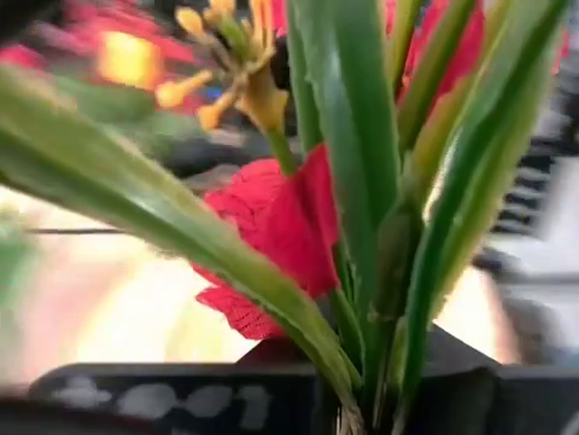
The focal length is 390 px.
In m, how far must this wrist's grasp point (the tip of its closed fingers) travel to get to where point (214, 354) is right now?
0.393

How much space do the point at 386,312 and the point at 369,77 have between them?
0.042 meters

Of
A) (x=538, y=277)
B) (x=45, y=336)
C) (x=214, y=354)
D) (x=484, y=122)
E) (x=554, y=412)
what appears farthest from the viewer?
(x=538, y=277)

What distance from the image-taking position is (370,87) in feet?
0.203

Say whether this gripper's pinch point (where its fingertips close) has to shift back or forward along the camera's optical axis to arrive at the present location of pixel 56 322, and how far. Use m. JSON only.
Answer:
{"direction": "forward", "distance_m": 0.423}

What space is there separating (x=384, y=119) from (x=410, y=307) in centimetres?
3.4

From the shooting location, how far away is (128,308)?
21.17 inches

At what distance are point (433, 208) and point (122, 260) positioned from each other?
0.634 meters

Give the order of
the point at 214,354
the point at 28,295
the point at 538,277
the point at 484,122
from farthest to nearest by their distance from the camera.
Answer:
the point at 538,277
the point at 28,295
the point at 214,354
the point at 484,122

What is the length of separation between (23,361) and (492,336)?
1.829 ft

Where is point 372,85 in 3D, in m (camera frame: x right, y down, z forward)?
(0.013, -0.021, 0.062)

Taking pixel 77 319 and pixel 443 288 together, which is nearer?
pixel 443 288

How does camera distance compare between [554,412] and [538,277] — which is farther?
[538,277]

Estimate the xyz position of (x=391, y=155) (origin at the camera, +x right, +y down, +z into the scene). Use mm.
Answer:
(17, -10, 65)

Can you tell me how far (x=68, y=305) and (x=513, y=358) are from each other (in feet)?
1.872

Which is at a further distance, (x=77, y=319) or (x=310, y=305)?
(x=77, y=319)

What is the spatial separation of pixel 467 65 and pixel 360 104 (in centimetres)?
2.1

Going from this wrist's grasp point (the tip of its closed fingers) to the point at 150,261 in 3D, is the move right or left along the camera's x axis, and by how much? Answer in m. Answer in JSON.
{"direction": "left", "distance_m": 0.231}

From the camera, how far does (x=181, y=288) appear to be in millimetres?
560

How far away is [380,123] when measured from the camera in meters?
0.064

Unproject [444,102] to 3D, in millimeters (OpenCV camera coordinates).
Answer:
(28, -21, 68)

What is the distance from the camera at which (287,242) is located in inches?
3.26

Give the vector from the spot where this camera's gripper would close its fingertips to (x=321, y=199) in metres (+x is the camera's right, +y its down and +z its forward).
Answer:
(-0.010, -0.024, -0.033)

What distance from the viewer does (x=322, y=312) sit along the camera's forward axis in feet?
0.258

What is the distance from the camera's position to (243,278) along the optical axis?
0.231 feet

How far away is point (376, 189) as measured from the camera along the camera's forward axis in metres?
0.067

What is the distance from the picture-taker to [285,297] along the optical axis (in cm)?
7.4
